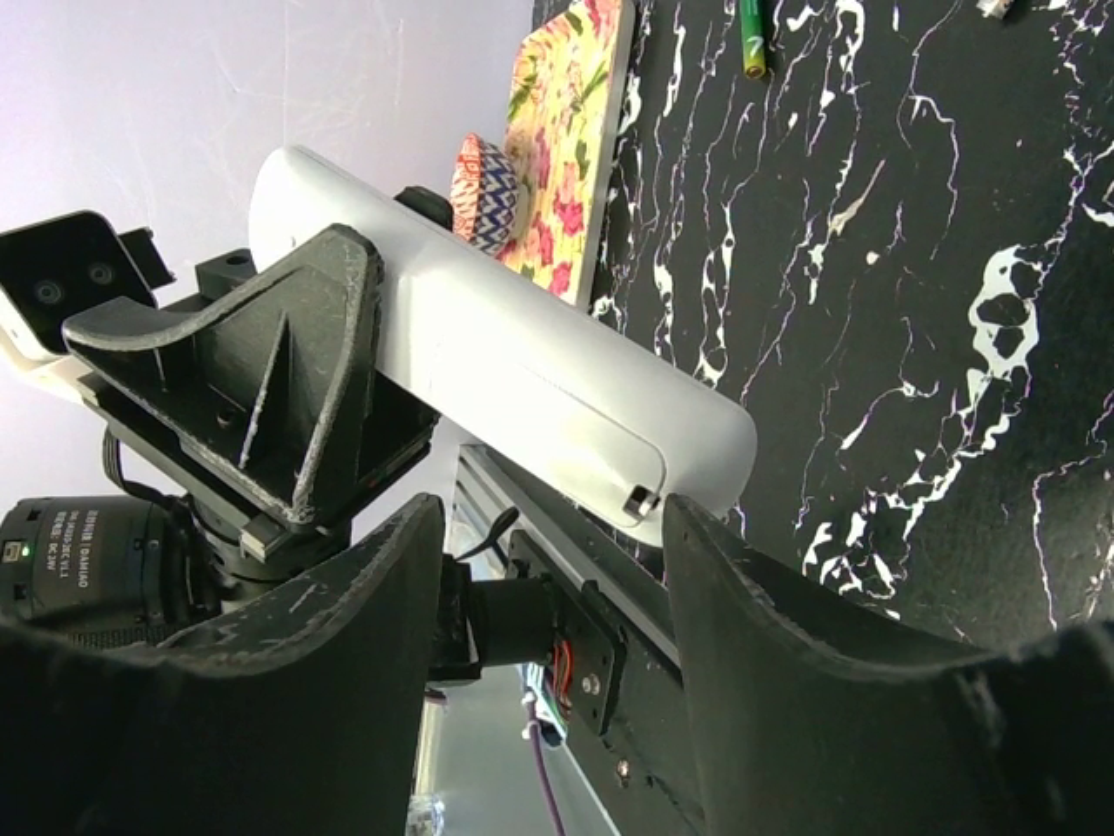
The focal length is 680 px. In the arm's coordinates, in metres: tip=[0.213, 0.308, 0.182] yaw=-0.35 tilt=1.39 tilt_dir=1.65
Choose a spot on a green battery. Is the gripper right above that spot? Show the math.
Green battery: at (752, 30)
Spot straight below the gripper: (624, 516)
Gap right in the picture ≈ -0.084 m (measured in the arm's xy plane; from this camera angle, the point appears right of the landing spot)
Gap up in the picture ≈ 0.257 m
Picture right, in the arm's axes = (cos(yaw), sin(yaw)) = (cos(-0.35), sin(-0.35)) = (0.939, -0.343)
Picture up, in the arm's axes = (-sin(yaw), cos(yaw)) = (0.343, 0.939)
Move = gap right * picture right + gap up * picture up = -0.084 * (0.939, -0.343) + 0.257 * (0.343, 0.939) = (0.009, 0.270) m
Target = tip + move = (0.213, 0.308) + (0.009, 0.270) = (0.222, 0.578) m
Length of the move = sqrt(0.009^2 + 0.270^2) = 0.270 m
Lined up (within 0.02 m)? 0.270 >= 0.02, so no
